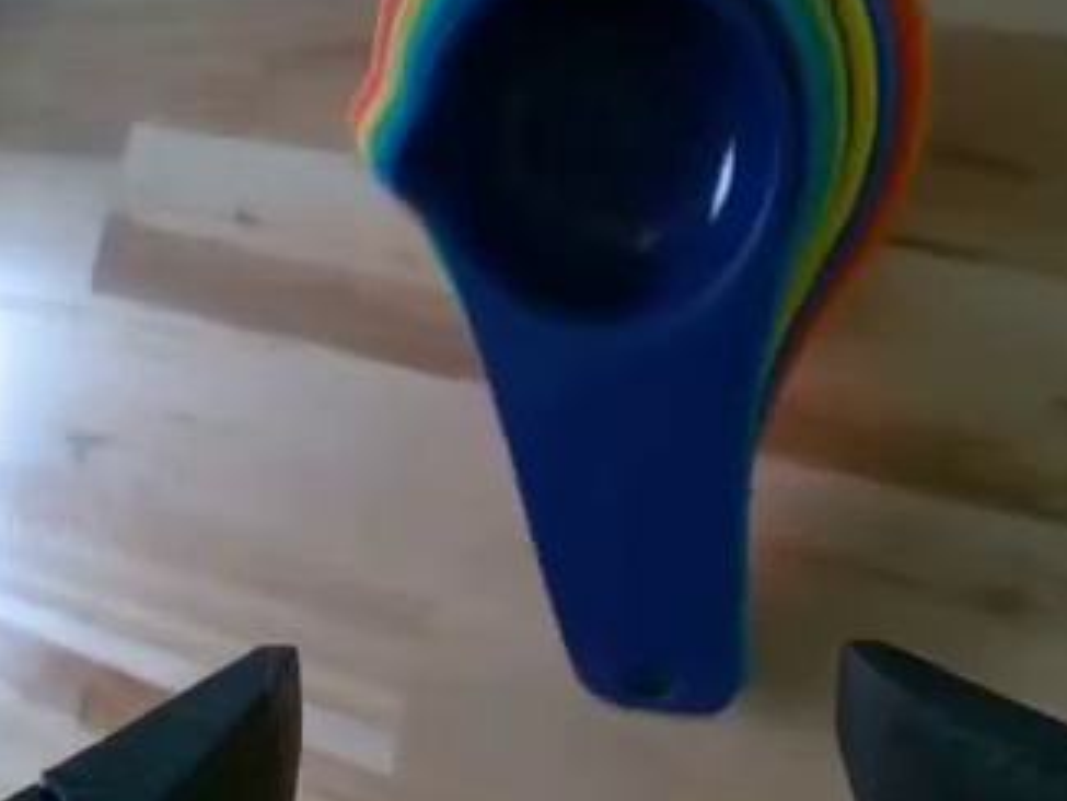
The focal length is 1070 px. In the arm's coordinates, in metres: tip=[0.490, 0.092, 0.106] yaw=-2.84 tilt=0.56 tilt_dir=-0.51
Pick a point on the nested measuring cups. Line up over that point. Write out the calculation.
Nested measuring cups: pixel (658, 109)
Where the gripper would land: (723, 633)
Gap right in the image ~ -0.002 m
Gap up in the image ~ 0.075 m
Image right, in the arm's axes = (cos(yaw), sin(yaw)) = (cos(-2.84), sin(-2.84)) = (-0.955, -0.297)
Image up, in the arm's axes = (-sin(yaw), cos(yaw)) = (0.297, -0.955)
Move = gap right * image right + gap up * image up = -0.002 * (-0.955, -0.297) + 0.075 * (0.297, -0.955) = (0.024, -0.071) m
Goal = tip + move = (0.490, 0.092) + (0.024, -0.071) = (0.514, 0.021) m
Distance to move = sqrt(0.024**2 + (-0.071)**2) = 0.075 m
Lined up to begin with (within 0.02 m)? 0.075 >= 0.02, so no
